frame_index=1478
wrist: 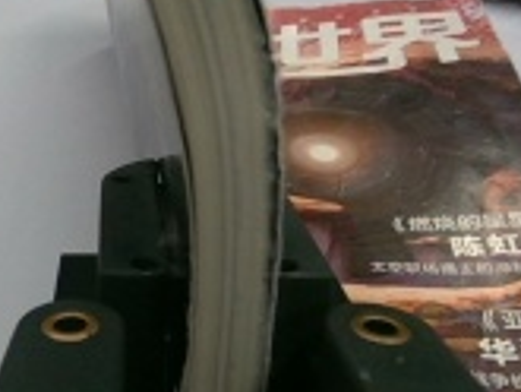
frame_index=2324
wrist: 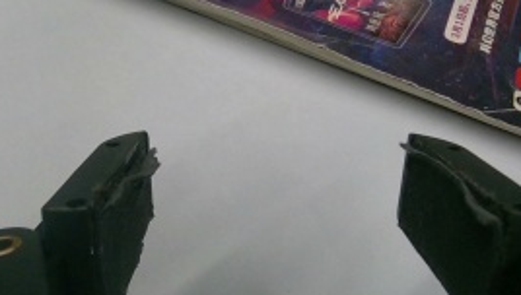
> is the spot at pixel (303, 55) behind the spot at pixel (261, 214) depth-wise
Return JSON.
{"answer": true}
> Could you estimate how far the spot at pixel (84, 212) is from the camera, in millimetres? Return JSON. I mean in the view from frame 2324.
{"answer_mm": 64}
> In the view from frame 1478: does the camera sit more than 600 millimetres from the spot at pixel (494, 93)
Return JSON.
{"answer": false}
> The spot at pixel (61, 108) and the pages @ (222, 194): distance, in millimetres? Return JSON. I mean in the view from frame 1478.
{"answer_mm": 207}
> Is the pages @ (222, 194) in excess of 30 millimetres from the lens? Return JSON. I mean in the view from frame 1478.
{"answer": true}
